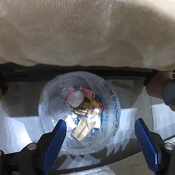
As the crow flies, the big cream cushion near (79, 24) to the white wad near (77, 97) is 36.5 centimetres.
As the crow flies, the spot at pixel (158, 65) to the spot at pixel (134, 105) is 36.8 centimetres.
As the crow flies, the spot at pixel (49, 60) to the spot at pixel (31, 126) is 35.6 centimetres.
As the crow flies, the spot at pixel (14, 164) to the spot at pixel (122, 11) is 14.9 centimetres.
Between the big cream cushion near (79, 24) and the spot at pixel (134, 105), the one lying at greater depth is the spot at pixel (134, 105).
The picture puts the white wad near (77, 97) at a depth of 46.4 centimetres.
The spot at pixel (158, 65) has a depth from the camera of 23.0 centimetres.
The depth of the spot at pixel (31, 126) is 44.1 centimetres.
